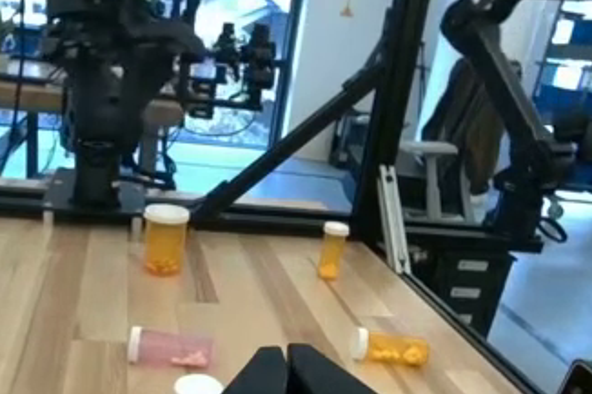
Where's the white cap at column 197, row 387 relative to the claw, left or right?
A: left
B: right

A

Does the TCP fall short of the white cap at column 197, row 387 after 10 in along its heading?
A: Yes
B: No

B

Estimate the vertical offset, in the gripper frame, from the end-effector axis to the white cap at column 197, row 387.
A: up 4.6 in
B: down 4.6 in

B

